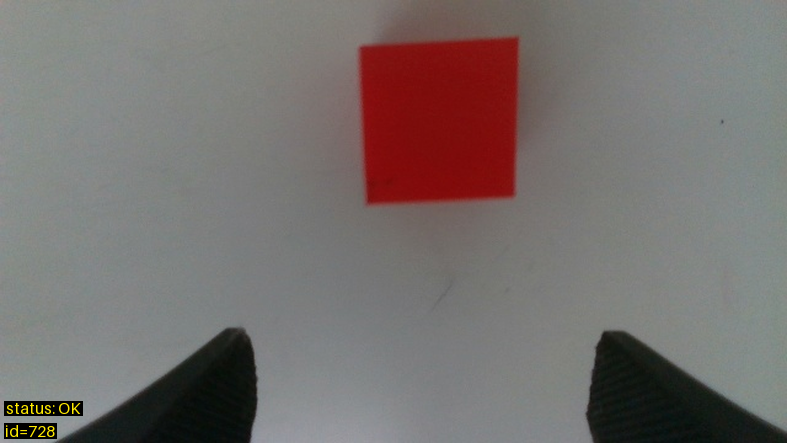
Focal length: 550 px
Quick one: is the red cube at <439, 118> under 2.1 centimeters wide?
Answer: No.
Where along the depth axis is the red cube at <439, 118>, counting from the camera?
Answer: The estimated depth of the red cube at <439, 118> from the camera is 17.2 centimeters.
